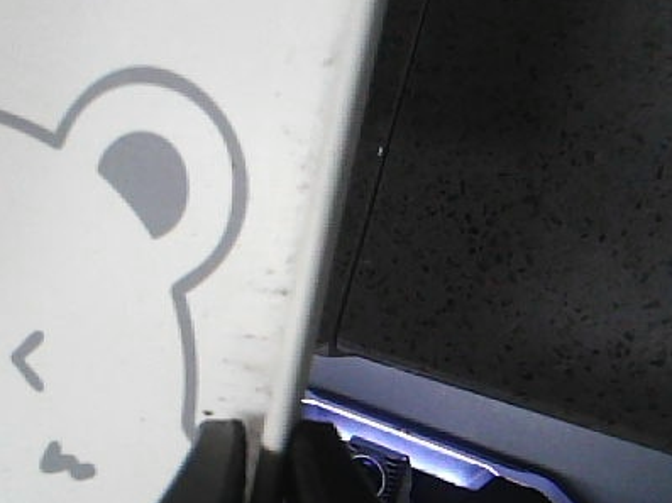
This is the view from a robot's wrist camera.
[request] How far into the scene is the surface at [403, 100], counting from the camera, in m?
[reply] The camera is 0.259 metres from the surface at [403, 100].
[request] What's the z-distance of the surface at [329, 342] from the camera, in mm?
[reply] Roughly 267 millimetres from the viewpoint.
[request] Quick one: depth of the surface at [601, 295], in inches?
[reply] It's 9.3 inches away.
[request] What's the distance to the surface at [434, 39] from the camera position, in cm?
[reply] That's 25.5 centimetres.
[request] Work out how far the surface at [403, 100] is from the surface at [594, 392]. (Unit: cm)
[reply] Roughly 10.2 centimetres in a straight line.
